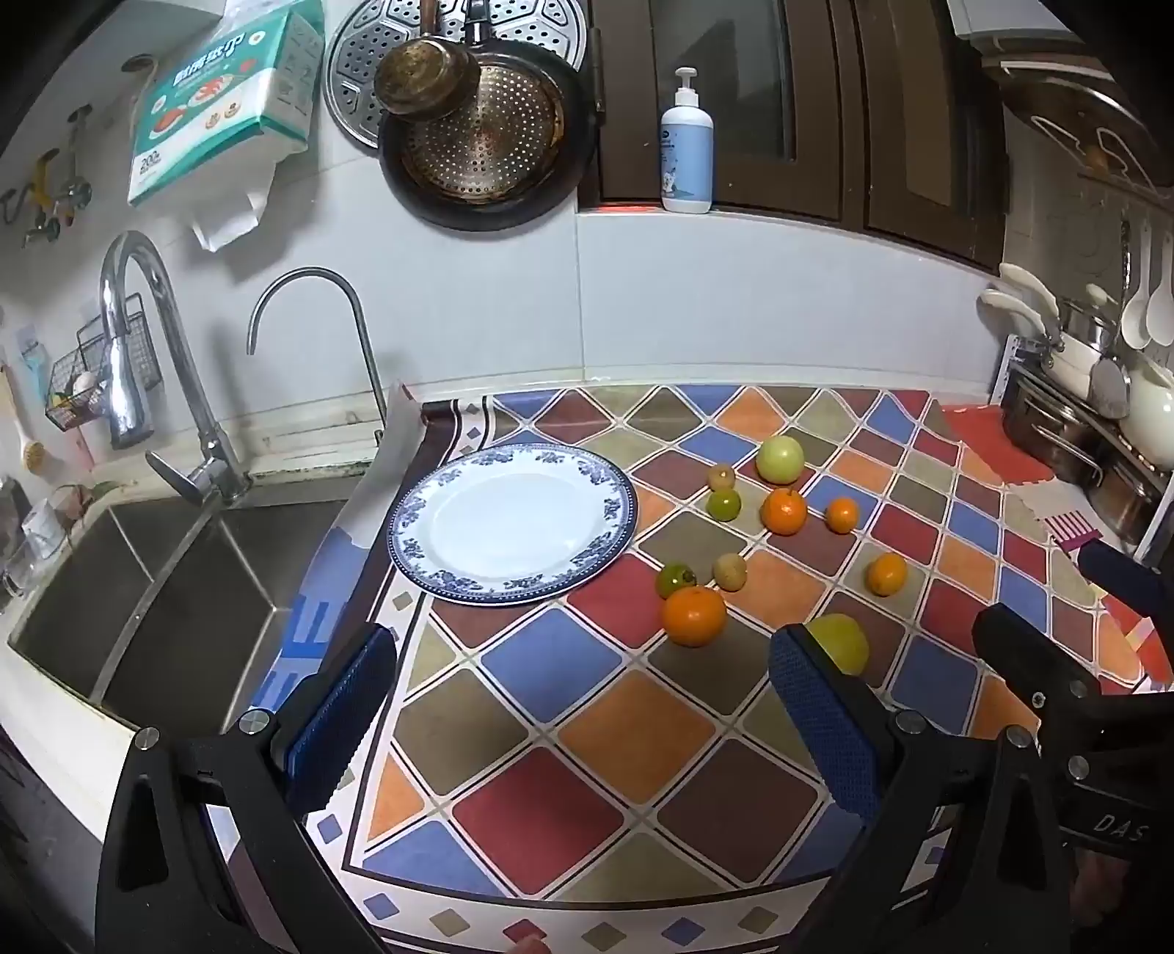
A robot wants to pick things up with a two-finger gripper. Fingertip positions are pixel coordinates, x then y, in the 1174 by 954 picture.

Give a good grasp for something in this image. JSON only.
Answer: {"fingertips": [[651, 620], [731, 628]]}

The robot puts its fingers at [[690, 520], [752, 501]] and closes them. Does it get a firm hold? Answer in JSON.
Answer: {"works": true}

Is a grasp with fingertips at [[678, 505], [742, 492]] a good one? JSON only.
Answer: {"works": false, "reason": "slips"}

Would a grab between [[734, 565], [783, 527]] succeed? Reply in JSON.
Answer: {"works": false, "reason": "finger_hits_object"}

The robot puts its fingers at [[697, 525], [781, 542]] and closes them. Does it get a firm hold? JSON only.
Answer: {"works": false, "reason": "misses"}

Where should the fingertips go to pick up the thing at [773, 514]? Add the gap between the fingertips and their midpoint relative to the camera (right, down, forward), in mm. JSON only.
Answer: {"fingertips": [[742, 514], [820, 525]], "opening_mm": 73, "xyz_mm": [175, 19, 369]}

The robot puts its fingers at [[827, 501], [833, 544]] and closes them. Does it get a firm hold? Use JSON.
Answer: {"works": true}

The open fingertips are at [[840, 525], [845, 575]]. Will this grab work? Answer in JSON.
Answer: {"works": false, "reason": "finger_hits_object"}

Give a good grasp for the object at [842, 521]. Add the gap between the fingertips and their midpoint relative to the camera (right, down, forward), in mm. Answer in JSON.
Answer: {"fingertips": [[818, 518], [861, 527]], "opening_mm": 43, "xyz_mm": [235, 22, 364]}

